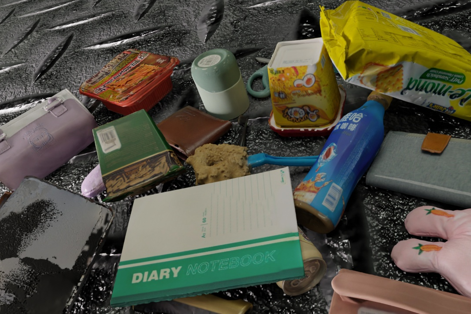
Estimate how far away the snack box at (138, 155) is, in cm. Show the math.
Opposite edges: (104, 199), (184, 167)
True span ~ 12.7 cm
Span in the image = sqrt((184 - 104)**2 + (199 - 167)**2) = 86 px
Focal length ~ 400 px
Distance from the camera = focal length * true span / span in the image = 400 * 12.7 / 86 = 59.1 cm
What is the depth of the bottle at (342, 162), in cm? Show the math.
Opposite edges: (381, 93), (306, 228)
True span ~ 19.9 cm
Span in the image = sqrt((381 - 306)**2 + (228 - 93)**2) = 154 px
Distance from the camera = focal length * true span / span in the image = 400 * 19.9 / 154 = 51.7 cm
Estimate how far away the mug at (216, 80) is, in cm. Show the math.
Opposite edges: (207, 51), (233, 119)
True span ~ 13.2 cm
Span in the image = sqrt((233 - 207)**2 + (119 - 51)**2) = 73 px
Distance from the camera = focal length * true span / span in the image = 400 * 13.2 / 73 = 72.3 cm
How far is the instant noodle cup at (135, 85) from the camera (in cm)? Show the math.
Opposite edges: (108, 109), (174, 57)
True span ~ 17.6 cm
Span in the image = sqrt((174 - 108)**2 + (109 - 57)**2) = 84 px
Distance from the camera = focal length * true span / span in the image = 400 * 17.6 / 84 = 83.8 cm
